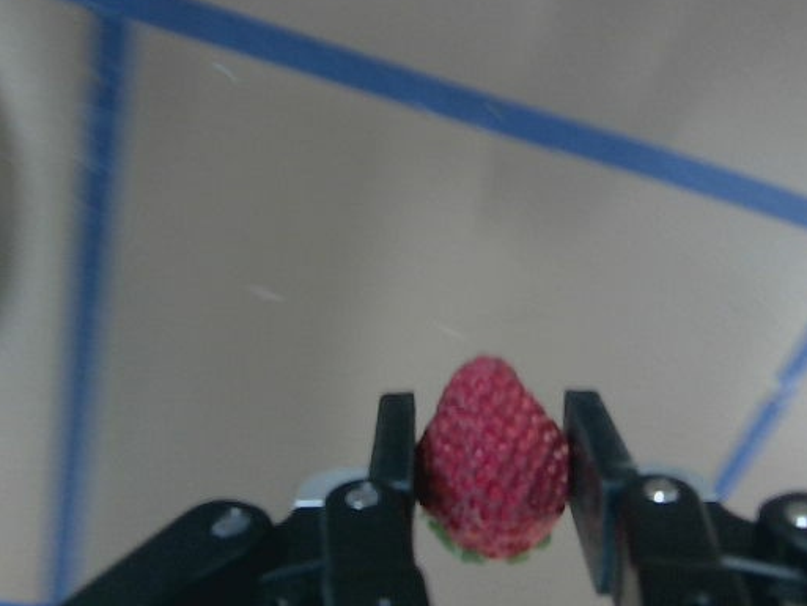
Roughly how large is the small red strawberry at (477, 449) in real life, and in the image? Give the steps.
Physical span ≈ 3.2 cm
Edge pixels: (440, 401), (545, 537)
Span in pixels = √((545 − 440)² + (537 − 401)²) = 172 px
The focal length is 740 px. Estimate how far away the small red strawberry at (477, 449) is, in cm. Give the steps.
Depth = focal length × physical span ÷ span in pixels = 740 × 3.2 ÷ 172 = 13.8 cm
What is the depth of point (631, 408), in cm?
25.7
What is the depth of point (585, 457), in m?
0.129
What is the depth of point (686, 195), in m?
0.219
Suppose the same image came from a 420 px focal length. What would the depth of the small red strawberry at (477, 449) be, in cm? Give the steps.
Depth = focal length × physical span ÷ span in pixels = 420 × 3.2 ÷ 172 = 7.8 cm
